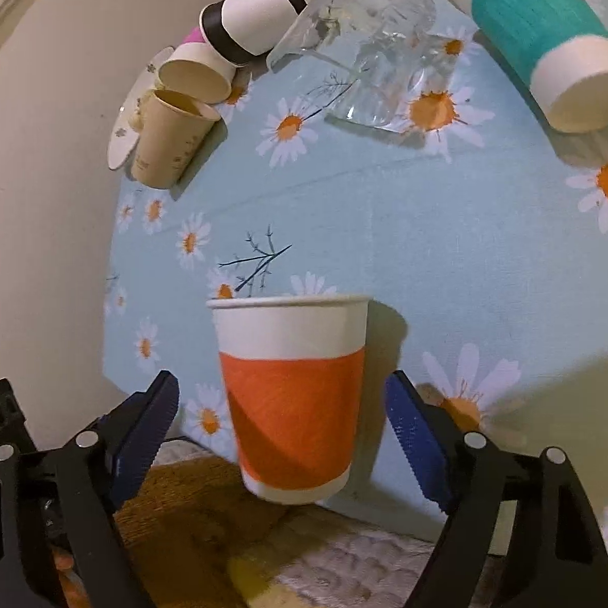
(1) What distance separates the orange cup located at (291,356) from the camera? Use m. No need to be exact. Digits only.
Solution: 0.11
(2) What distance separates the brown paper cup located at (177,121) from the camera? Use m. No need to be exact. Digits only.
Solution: 0.23
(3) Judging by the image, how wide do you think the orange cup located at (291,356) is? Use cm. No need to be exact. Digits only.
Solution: 6
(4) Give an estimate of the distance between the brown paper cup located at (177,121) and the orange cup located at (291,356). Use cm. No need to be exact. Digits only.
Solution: 23
